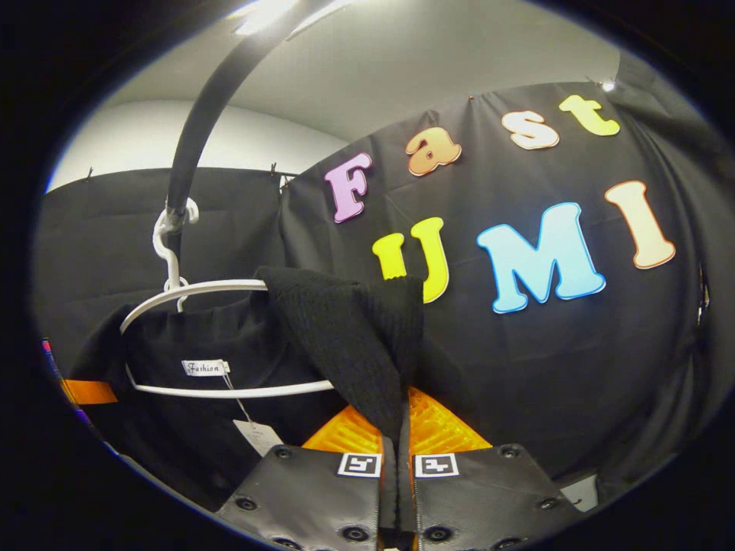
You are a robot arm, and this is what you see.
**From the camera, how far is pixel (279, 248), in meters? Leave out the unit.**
1.228

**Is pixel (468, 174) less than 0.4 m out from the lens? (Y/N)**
N

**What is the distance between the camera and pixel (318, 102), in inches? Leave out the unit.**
73.7

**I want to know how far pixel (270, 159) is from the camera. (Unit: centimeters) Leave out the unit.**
221.1

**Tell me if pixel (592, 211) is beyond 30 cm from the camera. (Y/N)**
Y

